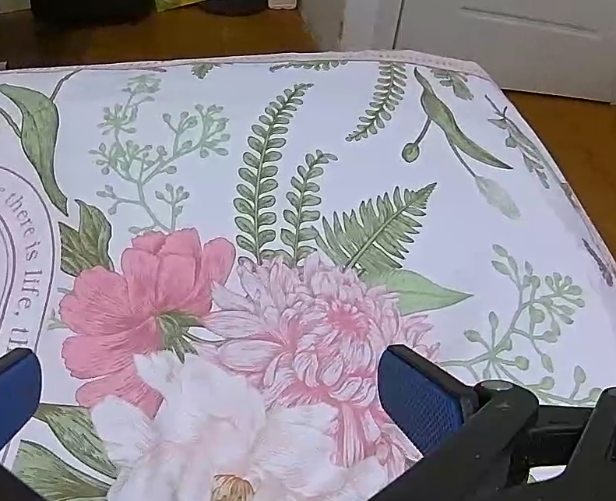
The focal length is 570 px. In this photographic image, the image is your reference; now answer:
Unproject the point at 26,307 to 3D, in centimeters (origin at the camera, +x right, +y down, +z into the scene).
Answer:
(-19.2, 4.1, 36.7)

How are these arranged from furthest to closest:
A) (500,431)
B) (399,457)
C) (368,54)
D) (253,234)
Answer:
(368,54), (253,234), (399,457), (500,431)

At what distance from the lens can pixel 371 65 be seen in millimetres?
658

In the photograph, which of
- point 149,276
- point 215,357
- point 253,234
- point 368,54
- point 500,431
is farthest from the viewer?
point 368,54

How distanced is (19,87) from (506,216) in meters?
0.52

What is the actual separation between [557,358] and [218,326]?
0.24m

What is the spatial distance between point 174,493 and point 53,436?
0.08 m

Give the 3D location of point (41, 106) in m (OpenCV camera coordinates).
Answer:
(-0.269, -0.148, 0.538)

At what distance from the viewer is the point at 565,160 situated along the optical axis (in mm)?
1425

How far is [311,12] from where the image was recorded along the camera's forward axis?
5.432 ft

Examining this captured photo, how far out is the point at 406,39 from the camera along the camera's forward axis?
1448mm

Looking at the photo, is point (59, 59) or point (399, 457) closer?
point (399, 457)

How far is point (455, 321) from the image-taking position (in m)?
0.40

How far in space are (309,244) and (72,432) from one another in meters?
0.22

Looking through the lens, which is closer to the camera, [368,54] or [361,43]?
[368,54]

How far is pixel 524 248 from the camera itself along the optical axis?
1.519ft

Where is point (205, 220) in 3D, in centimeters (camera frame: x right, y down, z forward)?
(-7.9, -2.3, 44.7)

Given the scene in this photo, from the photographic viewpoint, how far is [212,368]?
35.5cm

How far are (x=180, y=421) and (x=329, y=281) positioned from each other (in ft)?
0.50

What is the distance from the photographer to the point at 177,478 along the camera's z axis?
1.000 feet

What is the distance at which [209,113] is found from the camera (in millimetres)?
547

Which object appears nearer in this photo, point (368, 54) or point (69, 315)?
point (69, 315)

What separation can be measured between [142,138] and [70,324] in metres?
0.22
